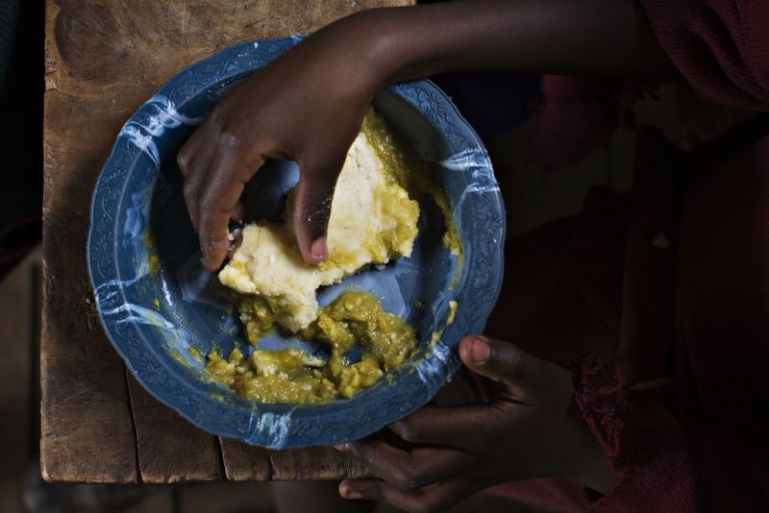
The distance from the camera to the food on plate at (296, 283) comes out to 588 mm.
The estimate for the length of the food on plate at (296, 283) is 163 mm.
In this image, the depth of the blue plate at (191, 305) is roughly 614 mm.
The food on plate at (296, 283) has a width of 110 mm.
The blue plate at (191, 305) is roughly 219 mm across.
